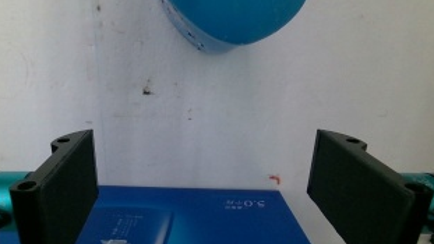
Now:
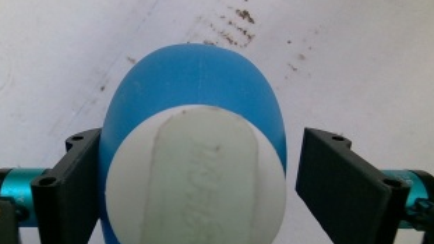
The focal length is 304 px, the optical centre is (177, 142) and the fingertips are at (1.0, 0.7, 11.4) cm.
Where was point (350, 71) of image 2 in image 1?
out of view
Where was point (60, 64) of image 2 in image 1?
[52, 16]
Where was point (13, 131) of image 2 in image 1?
[62, 99]
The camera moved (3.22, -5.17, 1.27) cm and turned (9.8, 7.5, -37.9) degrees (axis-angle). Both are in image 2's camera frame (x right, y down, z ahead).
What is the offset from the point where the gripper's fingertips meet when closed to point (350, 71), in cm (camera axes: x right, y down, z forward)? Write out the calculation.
In image 1: out of view, so can't triangulate
Depth ≈ 23.5 cm
Right of the camera = (x - centre x) * depth / focal length = (350 - 177) * 23.5 / 304 = 13.4 cm
Down from the camera = (y - centre y) * depth / focal length = (71 - 142) * 23.5 / 304 = -5.5 cm
From the fingertips = (right, down, depth) - fingertips = (13.4, -5.5, 23.5) - (1.0, 0.7, 11.4) = (12.4, -6.2, 12.1) cm
Would the fingertips close on that exact spot? no
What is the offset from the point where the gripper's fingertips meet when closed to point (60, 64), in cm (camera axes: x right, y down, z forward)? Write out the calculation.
In image 1: (52, 16)
Lens distortion: small
Corrected for the turn = (52, 16) rotated by (-9.8, -7.5, 37.9) degrees = (104, 6)
Parallax in y = 6 - 64 = -58 px
Pixels from centre = 6 - 142 = -136 px
Depth = (focal length * move down - pixels from centre * move ahead) / parallax = (304 * (-5.17) - (-136) * 1.27) / (-58) = (-1571.68 - (-172.72)) / (-58) = -1398.96 / (-58) = 24.1 cm
Right of the camera = (x - centre x) * depth / focal length = (60 - 177) * 24.1 / 304 = -9.3 cm
Down from the camera = (y - centre y) * depth / focal length = (64 - 142) * 24.1 / 304 = -6.2 cm
From the fingertips = (right, down, depth) - fingertips = (-9.3, -6.2, 24.1) - (1.0, 0.7, 11.4) = (-10.3, -6.9, 12.7) cm
Would the fingertips close on that exact spot? no
